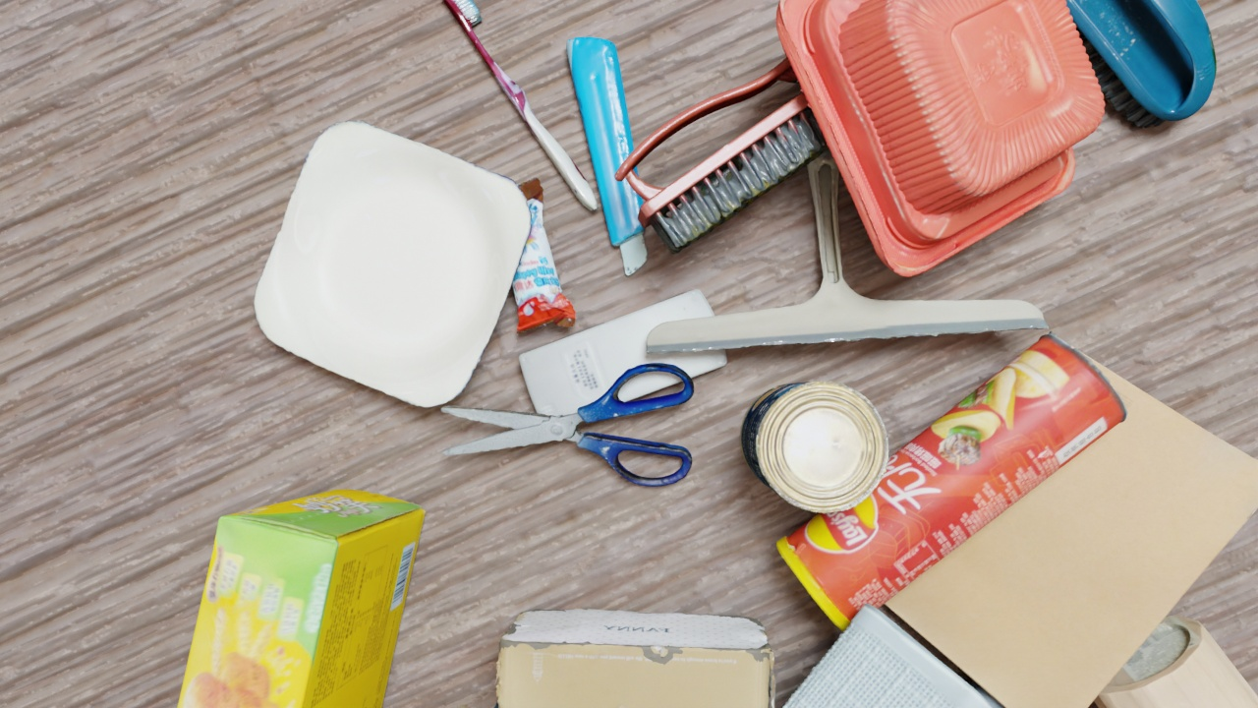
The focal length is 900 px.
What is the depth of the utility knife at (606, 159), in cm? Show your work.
Edges: (585, 37), (641, 267)
True size parallel to the image plane ~ 16.2 cm
Apparent size = sqrt((641 - 585)**2 + (267 - 37)**2) = 237 px
Distance = focal length * true size / apparent size = 900 * 16.2 / 237 = 61.5 cm
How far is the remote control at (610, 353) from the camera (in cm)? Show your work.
Edges: (525, 384), (714, 313)
True size parallel to the image plane ~ 13.6 cm
Apparent size = sqrt((714 - 525)**2 + (384 - 313)**2) = 202 px
Distance = focal length * true size / apparent size = 900 * 13.6 / 202 = 60.6 cm
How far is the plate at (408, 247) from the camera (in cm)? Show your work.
Edges: (440, 150), (348, 379)
True size parallel to the image plane ~ 16.7 cm
Apparent size = sqrt((440 - 348)**2 + (379 - 150)**2) = 247 px
Distance = focal length * true size / apparent size = 900 * 16.7 / 247 = 60.9 cm
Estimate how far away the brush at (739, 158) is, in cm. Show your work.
Edges: (636, 216), (807, 102)
True size parallel to the image plane ~ 12.6 cm
Apparent size = sqrt((807 - 636)**2 + (216 - 102)**2) = 206 px
Distance = focal length * true size / apparent size = 900 * 12.6 / 206 = 55.0 cm
